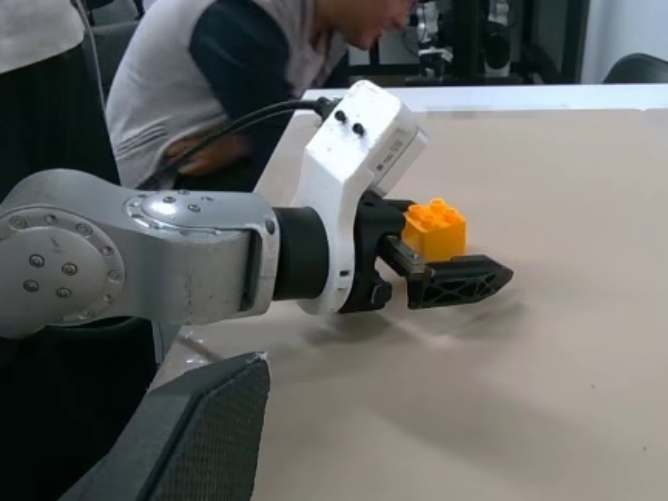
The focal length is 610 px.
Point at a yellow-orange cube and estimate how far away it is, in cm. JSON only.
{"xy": [435, 232], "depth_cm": 32.0}
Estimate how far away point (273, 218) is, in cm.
27.5
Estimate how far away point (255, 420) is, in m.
0.093
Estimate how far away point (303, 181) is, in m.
0.306
